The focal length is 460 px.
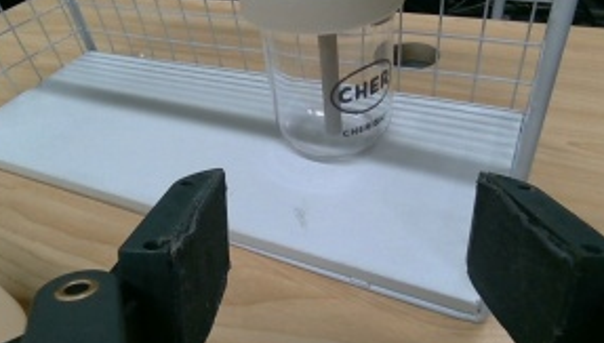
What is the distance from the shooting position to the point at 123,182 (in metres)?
0.29

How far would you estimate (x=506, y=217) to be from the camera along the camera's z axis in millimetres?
87

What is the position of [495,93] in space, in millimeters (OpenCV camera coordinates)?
(142, -57, 334)

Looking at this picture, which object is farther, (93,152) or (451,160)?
(93,152)

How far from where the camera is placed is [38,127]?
1.147ft

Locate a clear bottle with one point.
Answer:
(327, 53)

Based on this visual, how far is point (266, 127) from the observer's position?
0.31m

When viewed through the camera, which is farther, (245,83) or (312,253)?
(245,83)

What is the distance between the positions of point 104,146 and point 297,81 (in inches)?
6.22

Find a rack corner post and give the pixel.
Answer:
(550, 53)

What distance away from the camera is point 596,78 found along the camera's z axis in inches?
13.20

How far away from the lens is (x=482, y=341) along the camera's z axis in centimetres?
19.6

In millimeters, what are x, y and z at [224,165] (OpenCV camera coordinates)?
(-48, -4, 285)

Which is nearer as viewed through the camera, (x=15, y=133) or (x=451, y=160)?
(x=451, y=160)

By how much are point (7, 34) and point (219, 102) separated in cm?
37.2

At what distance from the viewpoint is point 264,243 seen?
9.34 inches

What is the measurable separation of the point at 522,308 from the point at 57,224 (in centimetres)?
28.4

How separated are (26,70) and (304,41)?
37.4 centimetres

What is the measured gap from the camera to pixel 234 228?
24.4 centimetres
